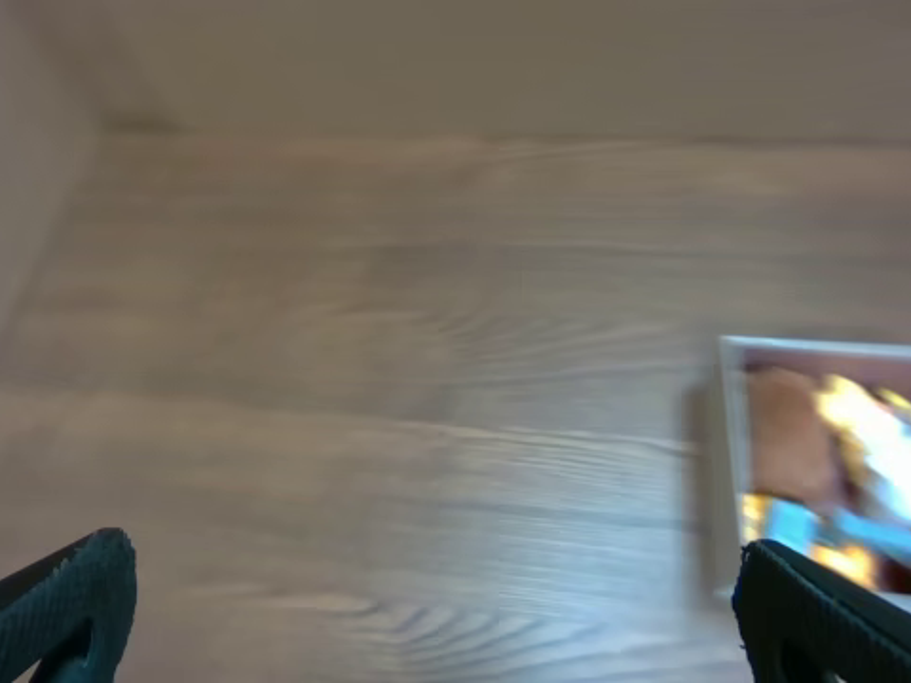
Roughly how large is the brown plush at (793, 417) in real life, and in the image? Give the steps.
Real size ≈ 9.9 cm
Edge pixels: (791, 373), (797, 500)
Size in pixels = √((797 - 791)² + (500 - 373)²) = 127 px
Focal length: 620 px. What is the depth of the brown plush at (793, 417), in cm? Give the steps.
Depth = focal length · real size / size in pixels = 620 · 9.9 / 127 = 48.3 cm
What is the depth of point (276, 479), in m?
0.569
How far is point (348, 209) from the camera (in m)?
0.708
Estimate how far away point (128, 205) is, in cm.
73.7
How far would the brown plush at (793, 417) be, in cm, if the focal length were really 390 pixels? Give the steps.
Depth = focal length · real size / size in pixels = 390 · 9.9 / 127 = 30.4 cm
